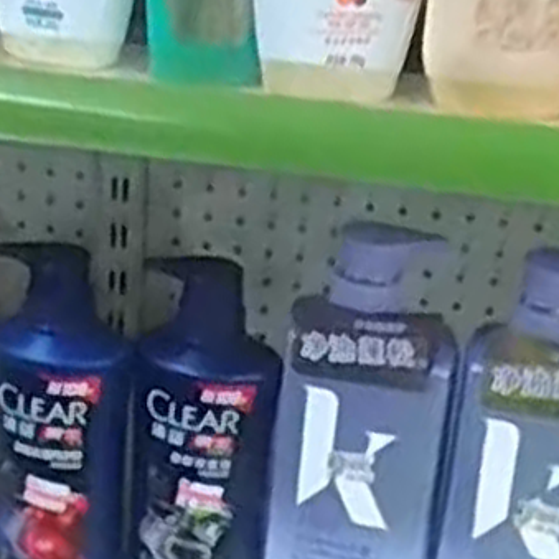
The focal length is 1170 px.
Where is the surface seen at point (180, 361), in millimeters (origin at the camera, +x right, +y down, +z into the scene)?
(-52, 43, 612)

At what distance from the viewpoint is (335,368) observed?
0.584 m

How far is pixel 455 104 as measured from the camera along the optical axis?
50.9 cm

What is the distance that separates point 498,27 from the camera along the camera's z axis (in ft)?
1.577

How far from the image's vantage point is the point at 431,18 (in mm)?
495

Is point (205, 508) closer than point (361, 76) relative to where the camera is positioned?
No

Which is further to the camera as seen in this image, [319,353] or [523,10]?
[319,353]

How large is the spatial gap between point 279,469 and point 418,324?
112 mm

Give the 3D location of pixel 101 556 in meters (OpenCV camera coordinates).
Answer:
(-0.100, 0.156, 0.661)

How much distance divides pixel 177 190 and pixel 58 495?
33.8 cm

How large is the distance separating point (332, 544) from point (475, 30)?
28.5 centimetres

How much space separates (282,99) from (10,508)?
27.9 centimetres

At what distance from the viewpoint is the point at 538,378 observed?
1.848 ft

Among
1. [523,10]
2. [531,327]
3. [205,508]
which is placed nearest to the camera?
[523,10]

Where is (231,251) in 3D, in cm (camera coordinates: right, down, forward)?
(-3.8, -2.2, 93.6)

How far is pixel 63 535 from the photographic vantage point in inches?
25.11

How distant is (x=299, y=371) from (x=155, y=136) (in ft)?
0.485

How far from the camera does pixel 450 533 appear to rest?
2.002ft

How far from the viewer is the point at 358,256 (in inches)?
22.36

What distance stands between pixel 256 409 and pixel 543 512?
5.85 inches

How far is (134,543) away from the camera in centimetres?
65.2

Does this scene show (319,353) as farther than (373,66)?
Yes

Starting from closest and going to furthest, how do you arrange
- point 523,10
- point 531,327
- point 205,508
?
point 523,10 → point 531,327 → point 205,508
